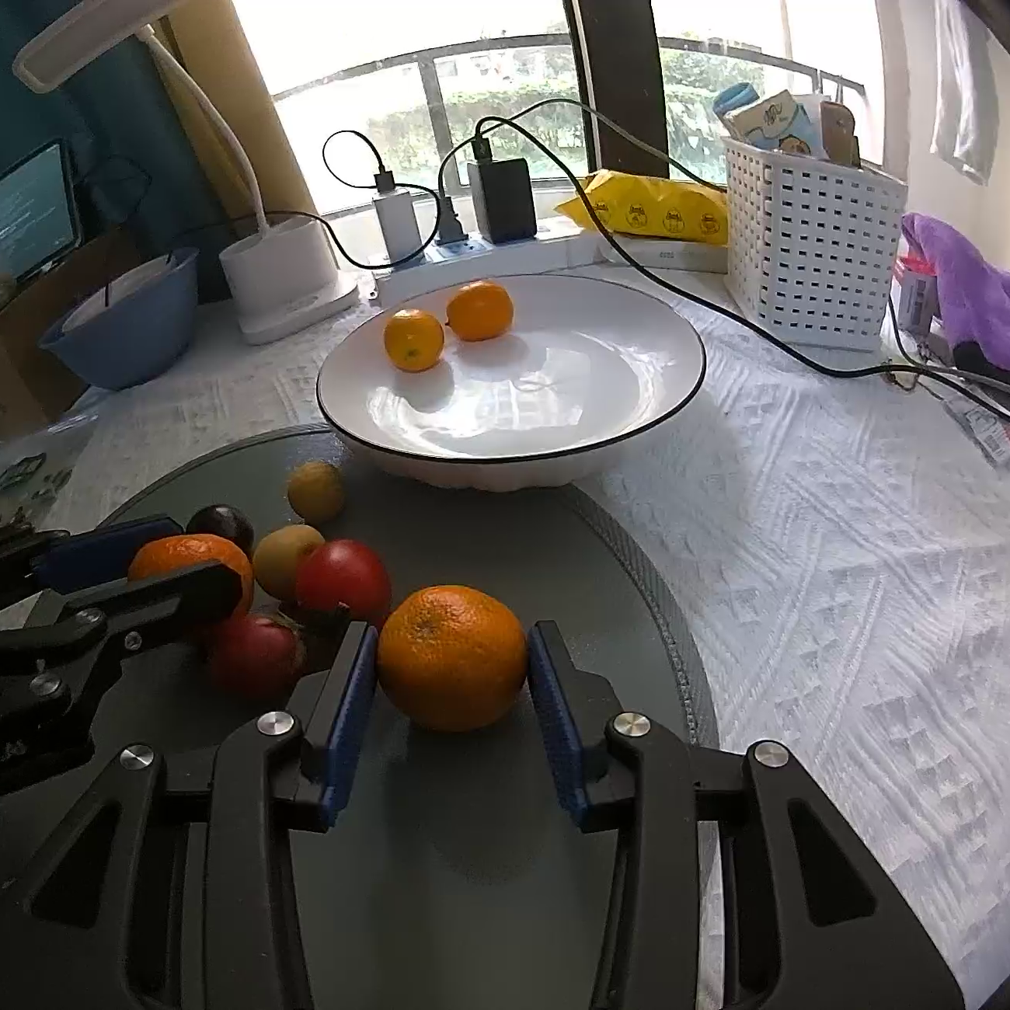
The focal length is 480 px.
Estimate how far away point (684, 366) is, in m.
0.184
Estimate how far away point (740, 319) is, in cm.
21.8
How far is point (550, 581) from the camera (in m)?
0.153
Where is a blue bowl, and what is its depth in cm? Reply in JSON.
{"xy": [123, 345], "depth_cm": 30.1}
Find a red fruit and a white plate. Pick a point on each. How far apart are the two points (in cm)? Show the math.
Red fruit: pixel (339, 573), depth ≈ 14.0 cm
White plate: pixel (593, 363), depth ≈ 22.3 cm
Gap in the image plane ≈ 13.9 cm
Depth gap = 22.3 - 14.0 = 8.3 cm
Total distance = sqrt(gap in the image plane^2 + depth gap^2) = sqrt(13.9^2 + 8.3^2) = 16.2 cm
